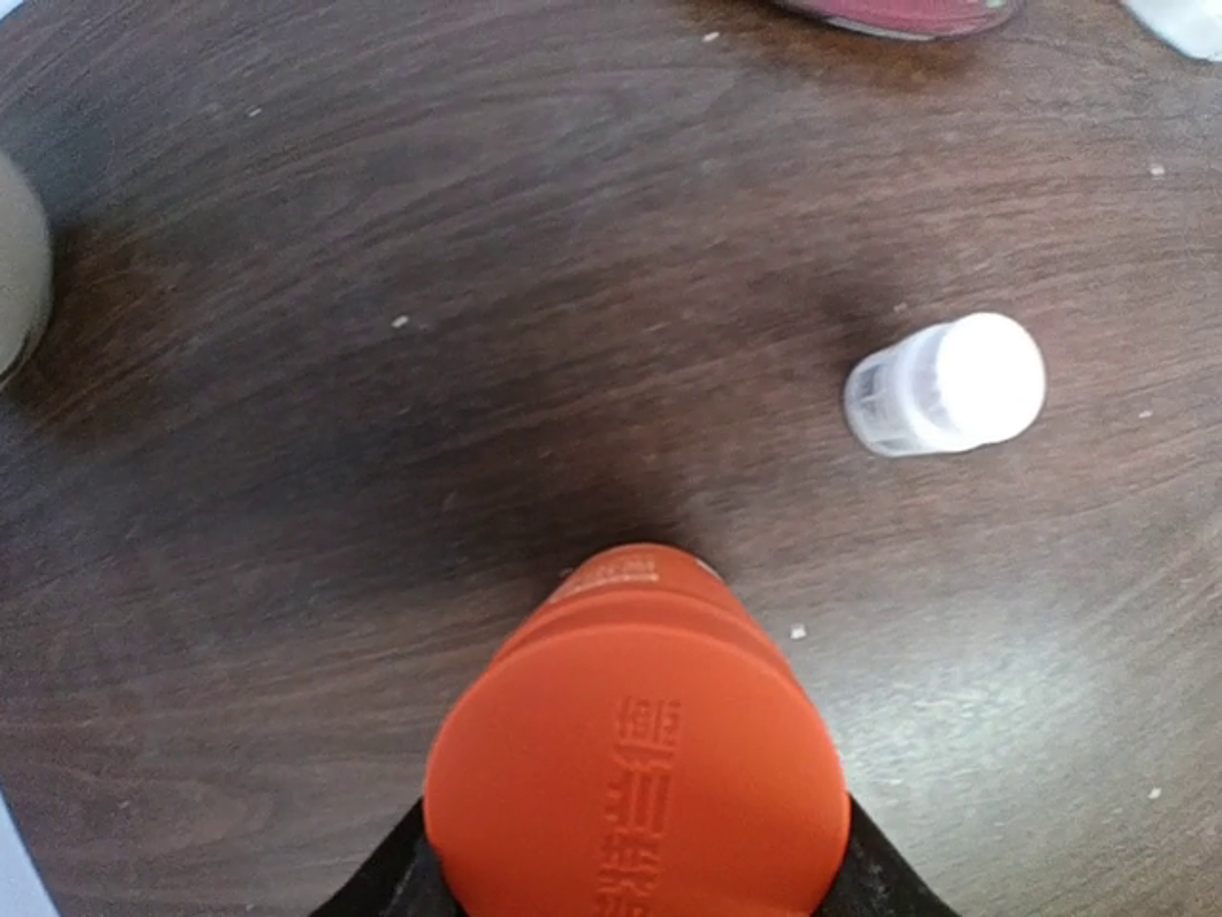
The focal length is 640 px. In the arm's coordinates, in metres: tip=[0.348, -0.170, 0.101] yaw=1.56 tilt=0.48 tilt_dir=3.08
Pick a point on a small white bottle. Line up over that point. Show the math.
Small white bottle: at (961, 386)
Going straight down, the gripper lands at: (635, 811)
Error right in the picture ≈ 0.073 m
Error up in the picture ≈ 0.075 m
Picture right, in the arm's axes = (cos(yaw), sin(yaw)) = (cos(1.56), sin(1.56)) = (0.011, 1.000)
Picture up, in the arm's axes = (-sin(yaw), cos(yaw)) = (-1.000, 0.011)
Move = error right × picture right + error up × picture up = 0.073 × (0.011, 1.000) + 0.075 × (-1.000, 0.011) = (-0.074, 0.074) m
New position = tip + move = (0.348, -0.170) + (-0.074, 0.074) = (0.274, -0.096) m
Length of the move = √((-0.074)² + 0.074²) = 0.105 m
Lined up before the move (within 0.02 m)? 0.105 ≥ 0.02, so no
